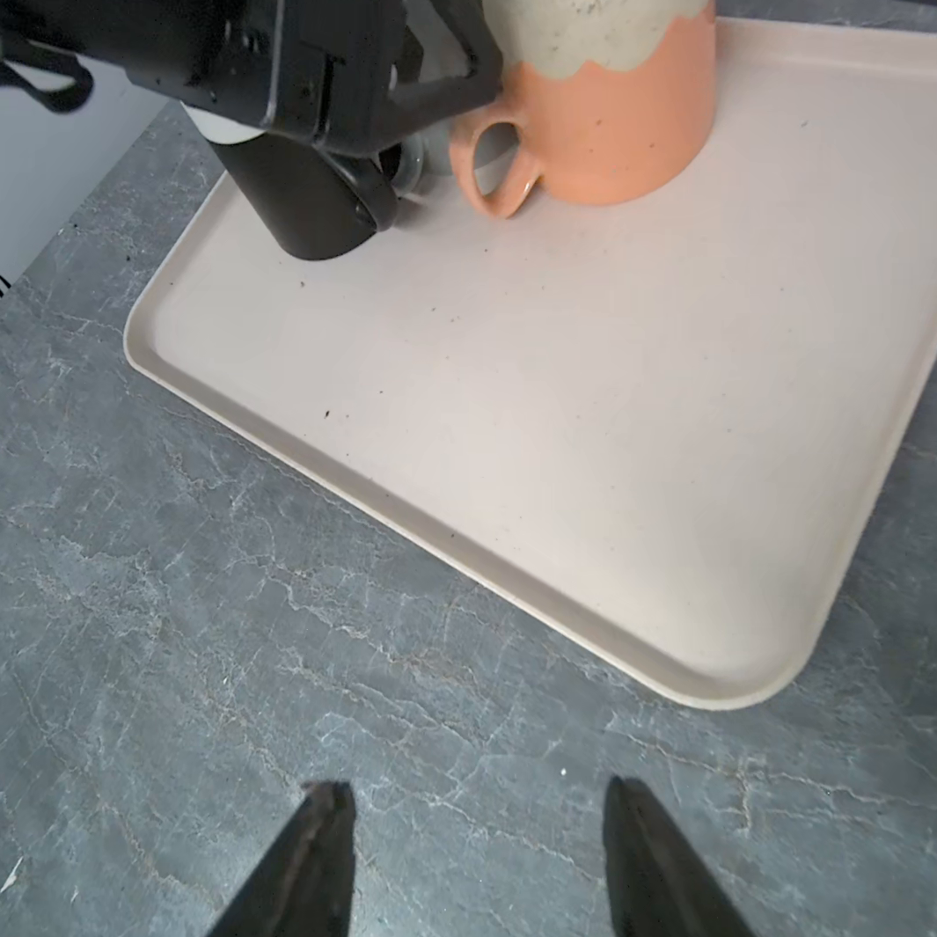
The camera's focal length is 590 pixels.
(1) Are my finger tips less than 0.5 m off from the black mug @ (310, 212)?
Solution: yes
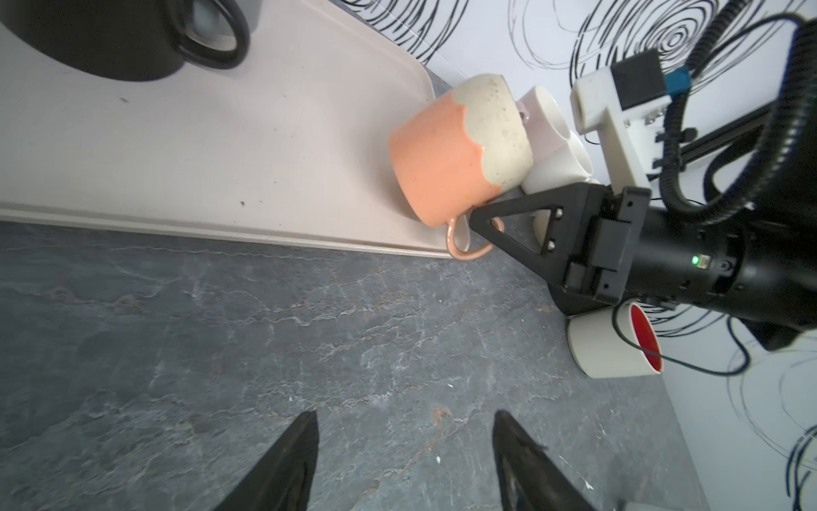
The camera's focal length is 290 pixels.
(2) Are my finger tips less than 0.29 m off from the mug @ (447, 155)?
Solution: yes
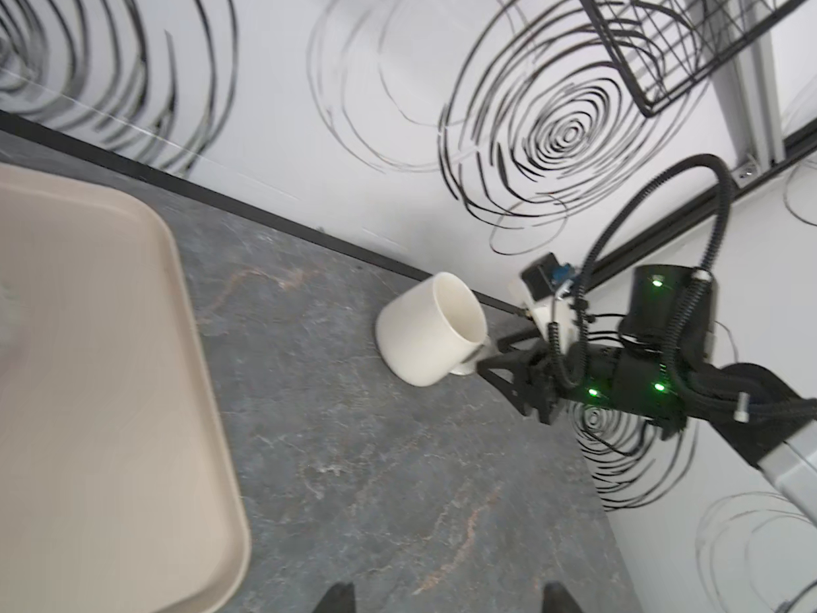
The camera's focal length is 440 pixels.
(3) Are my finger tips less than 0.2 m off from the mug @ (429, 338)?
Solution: no
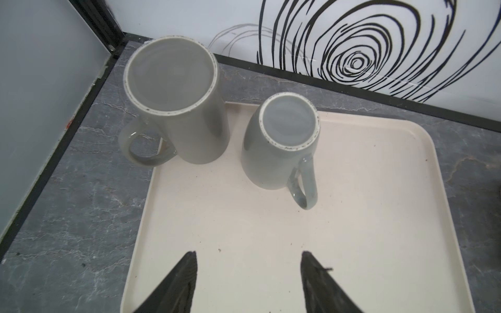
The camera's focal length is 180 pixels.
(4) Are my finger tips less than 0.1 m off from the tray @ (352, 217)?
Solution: no
